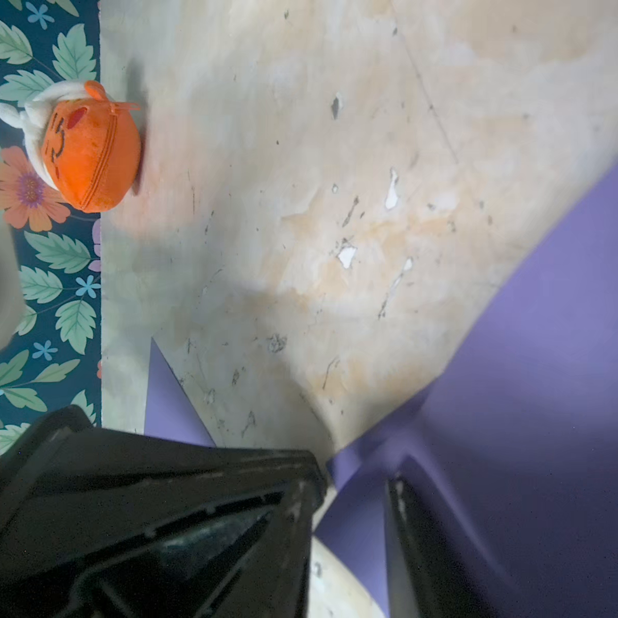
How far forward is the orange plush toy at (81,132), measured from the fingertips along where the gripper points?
193 mm more.
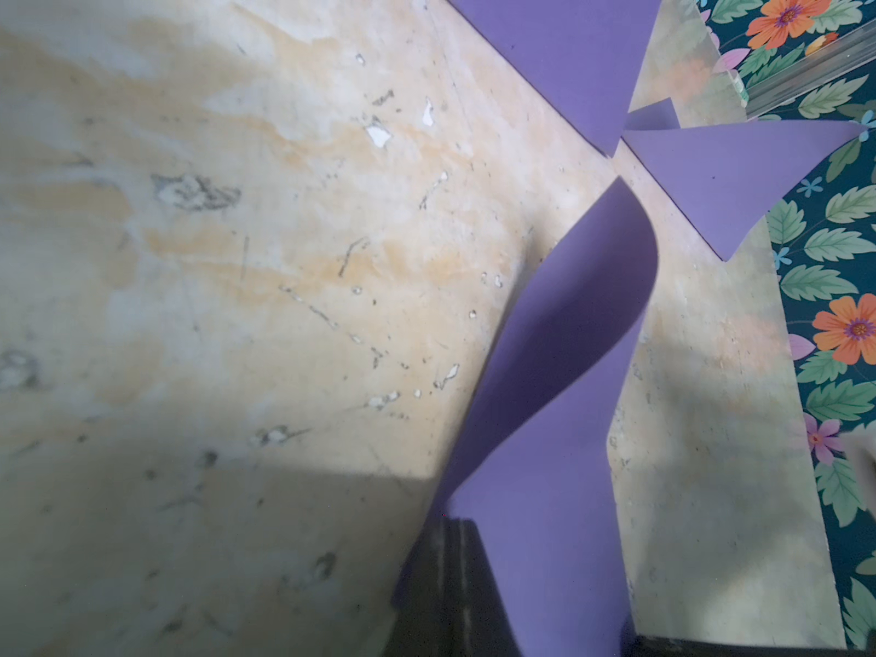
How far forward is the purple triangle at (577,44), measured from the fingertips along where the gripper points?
154 mm more.
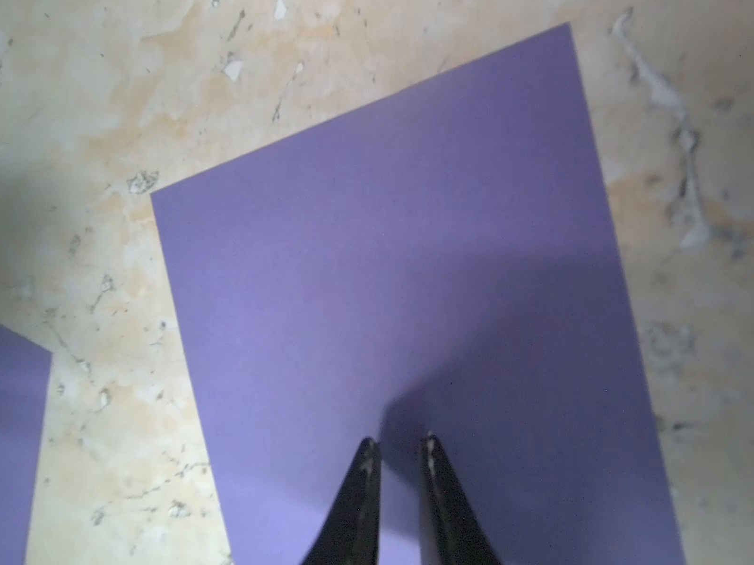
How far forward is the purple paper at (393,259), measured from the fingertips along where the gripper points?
23 mm more.
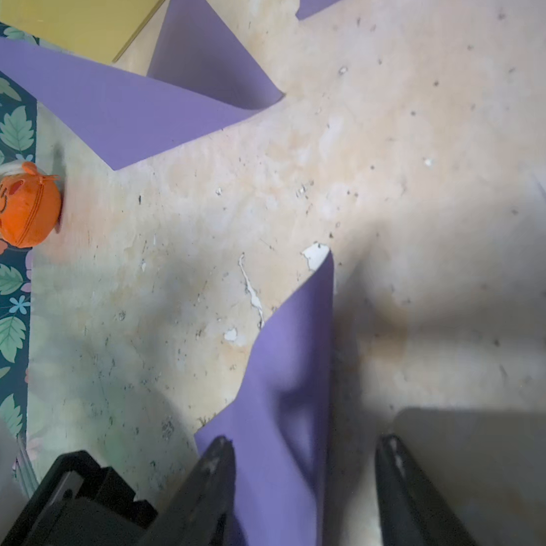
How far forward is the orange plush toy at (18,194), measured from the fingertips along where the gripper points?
307 mm more.
